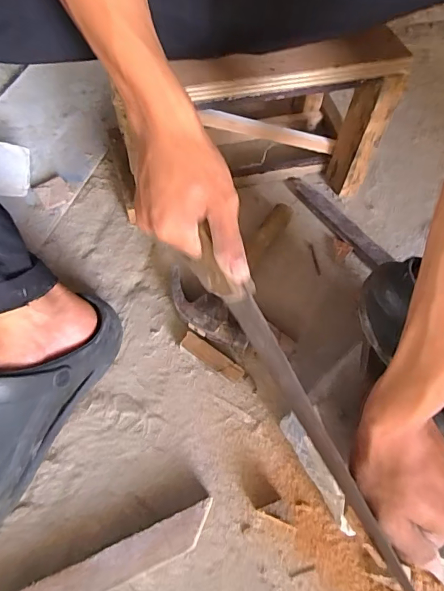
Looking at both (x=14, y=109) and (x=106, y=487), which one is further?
(x=14, y=109)

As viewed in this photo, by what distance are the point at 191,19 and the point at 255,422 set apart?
1.305ft

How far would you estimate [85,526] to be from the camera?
421 mm

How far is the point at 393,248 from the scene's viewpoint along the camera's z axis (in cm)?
59.9

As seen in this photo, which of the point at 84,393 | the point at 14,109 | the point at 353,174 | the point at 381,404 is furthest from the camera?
the point at 14,109

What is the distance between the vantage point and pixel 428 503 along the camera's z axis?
0.306m

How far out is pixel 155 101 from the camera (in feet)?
1.006

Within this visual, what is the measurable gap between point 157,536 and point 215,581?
0.067 metres

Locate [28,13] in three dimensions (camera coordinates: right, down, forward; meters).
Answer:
(-0.157, -0.229, 0.345)

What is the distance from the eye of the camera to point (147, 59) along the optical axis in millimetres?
299

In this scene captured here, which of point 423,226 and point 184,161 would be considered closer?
point 184,161

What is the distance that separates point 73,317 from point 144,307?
115 millimetres

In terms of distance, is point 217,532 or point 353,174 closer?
point 217,532

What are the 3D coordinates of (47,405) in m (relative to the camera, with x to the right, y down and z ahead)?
(-0.166, 0.104, 0.421)

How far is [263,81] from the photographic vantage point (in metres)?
0.443

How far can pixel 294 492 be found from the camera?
1.448ft

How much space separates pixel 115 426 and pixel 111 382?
0.051 meters

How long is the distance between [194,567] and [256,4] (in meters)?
0.494

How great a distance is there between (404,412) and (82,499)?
317 mm

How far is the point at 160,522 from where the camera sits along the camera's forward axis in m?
0.406

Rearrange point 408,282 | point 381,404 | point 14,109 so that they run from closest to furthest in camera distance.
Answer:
point 381,404
point 408,282
point 14,109

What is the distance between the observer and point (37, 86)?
2.464 feet

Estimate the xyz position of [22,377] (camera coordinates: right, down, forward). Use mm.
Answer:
(-180, 74, 398)
